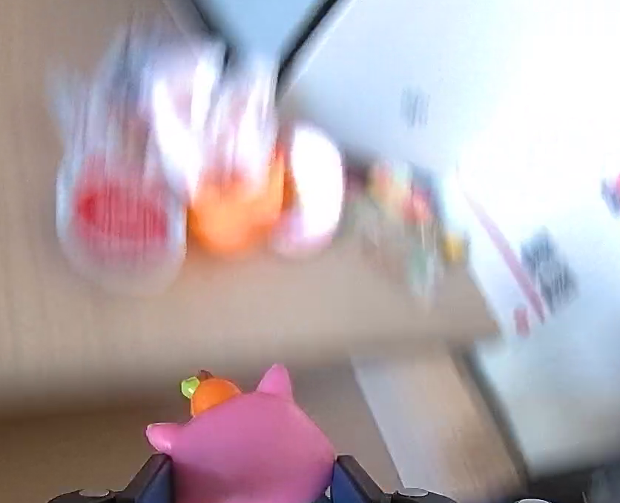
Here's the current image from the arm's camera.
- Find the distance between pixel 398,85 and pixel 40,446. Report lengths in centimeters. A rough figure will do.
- 32 cm.
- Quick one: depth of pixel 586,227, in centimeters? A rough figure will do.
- 40 cm.
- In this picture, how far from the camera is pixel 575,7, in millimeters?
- 349 mm.
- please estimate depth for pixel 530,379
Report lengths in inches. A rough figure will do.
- 17 in.
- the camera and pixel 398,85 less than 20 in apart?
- Yep.
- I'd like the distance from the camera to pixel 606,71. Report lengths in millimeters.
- 384 mm.
